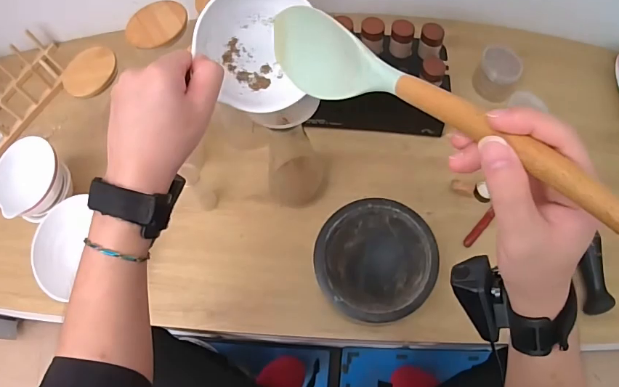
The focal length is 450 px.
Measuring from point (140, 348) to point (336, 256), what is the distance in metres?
0.261

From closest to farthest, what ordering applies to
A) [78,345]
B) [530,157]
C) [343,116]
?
[530,157], [78,345], [343,116]

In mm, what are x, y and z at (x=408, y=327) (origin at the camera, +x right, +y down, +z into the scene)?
(128, 166, 540)

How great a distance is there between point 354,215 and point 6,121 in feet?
2.256

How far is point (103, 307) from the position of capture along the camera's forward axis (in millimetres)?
289

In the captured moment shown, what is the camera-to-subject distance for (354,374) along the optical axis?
1.069 meters

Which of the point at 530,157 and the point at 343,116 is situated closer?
the point at 530,157

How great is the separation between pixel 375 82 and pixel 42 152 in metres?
0.488

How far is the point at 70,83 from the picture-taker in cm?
55.9

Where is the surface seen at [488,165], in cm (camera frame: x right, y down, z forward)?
(8.8, -1.6, 20.8)

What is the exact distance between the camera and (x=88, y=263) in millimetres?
299

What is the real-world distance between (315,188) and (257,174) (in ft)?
0.300

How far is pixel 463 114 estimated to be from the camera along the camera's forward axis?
9.12 inches

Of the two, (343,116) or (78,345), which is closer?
(78,345)

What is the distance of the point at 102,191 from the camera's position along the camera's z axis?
300 mm

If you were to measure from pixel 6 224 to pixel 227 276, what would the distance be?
0.417m

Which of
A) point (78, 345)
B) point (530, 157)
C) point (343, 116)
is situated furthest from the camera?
point (343, 116)

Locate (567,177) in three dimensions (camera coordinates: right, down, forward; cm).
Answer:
(12.1, -1.2, 18.5)

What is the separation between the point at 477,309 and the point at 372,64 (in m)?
0.182

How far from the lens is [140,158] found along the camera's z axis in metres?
0.301

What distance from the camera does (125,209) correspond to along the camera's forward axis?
0.290m

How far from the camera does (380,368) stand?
41.26 inches
